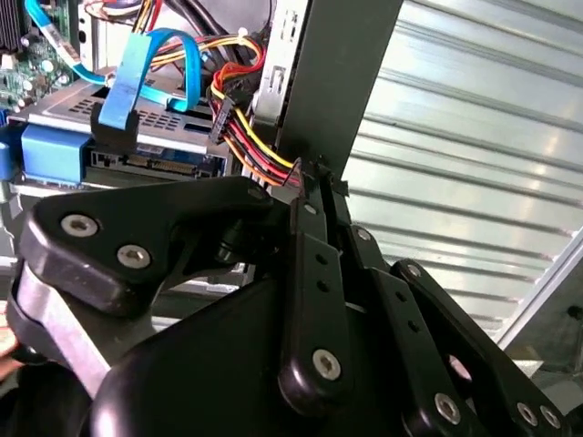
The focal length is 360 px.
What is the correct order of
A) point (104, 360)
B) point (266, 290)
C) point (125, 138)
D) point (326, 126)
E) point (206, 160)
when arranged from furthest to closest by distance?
point (206, 160) > point (326, 126) > point (125, 138) > point (266, 290) > point (104, 360)

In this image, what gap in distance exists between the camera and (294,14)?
146 millimetres

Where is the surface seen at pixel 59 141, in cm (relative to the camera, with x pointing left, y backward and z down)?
(11.5, -17.9, -3.8)

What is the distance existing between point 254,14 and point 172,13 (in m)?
0.06

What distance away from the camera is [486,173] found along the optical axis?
0.39 m

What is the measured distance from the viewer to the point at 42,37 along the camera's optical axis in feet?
0.89

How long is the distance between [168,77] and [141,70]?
0.641 ft

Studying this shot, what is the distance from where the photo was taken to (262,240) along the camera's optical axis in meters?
0.11

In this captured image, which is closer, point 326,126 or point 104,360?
point 104,360

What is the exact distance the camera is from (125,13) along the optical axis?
0.846 feet

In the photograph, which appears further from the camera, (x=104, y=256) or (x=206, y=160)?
(x=206, y=160)

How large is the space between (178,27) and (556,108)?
0.36 meters

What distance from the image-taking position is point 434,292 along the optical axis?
0.11 meters

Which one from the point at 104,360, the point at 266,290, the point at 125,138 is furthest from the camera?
the point at 125,138

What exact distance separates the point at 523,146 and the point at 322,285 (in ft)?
1.27

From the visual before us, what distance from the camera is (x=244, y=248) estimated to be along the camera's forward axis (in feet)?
0.36

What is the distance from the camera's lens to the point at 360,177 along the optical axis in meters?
0.38

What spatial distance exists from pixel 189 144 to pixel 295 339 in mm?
155

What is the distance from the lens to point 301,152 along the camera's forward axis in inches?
6.89

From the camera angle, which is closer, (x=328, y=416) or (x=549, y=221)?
(x=328, y=416)

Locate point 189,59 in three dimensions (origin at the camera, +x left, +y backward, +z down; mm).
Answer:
(55, -197, -86)

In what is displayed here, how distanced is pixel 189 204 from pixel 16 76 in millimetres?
291

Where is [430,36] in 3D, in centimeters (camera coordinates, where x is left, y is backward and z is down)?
(-12.2, -31.2, -15.7)
